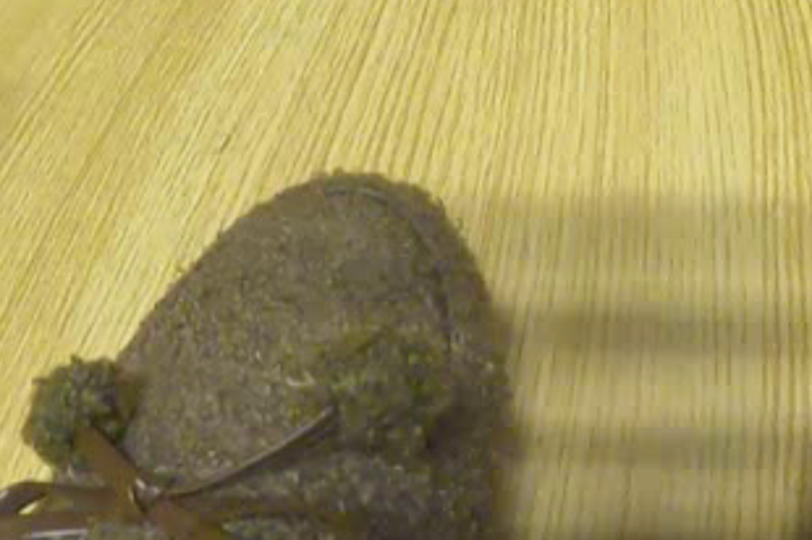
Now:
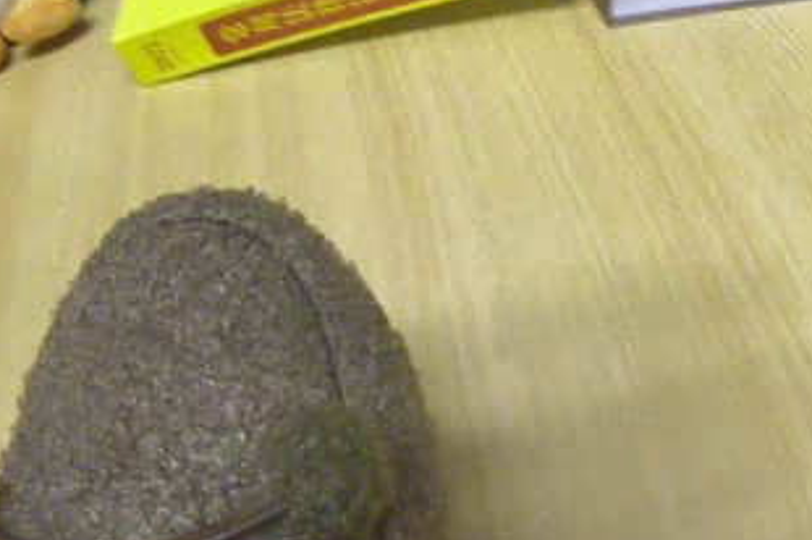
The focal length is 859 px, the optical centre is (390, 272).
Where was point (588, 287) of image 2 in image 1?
out of view
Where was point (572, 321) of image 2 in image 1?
out of view
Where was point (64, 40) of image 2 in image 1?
out of view
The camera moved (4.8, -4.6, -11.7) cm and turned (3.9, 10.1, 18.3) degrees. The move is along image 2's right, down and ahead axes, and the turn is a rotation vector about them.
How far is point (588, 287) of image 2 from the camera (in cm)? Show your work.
Match in image 1: out of view, so can't triangulate
Depth ≈ 34.7 cm
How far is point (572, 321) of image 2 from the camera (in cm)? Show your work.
Match in image 1: out of view, so can't triangulate
Depth ≈ 33.9 cm
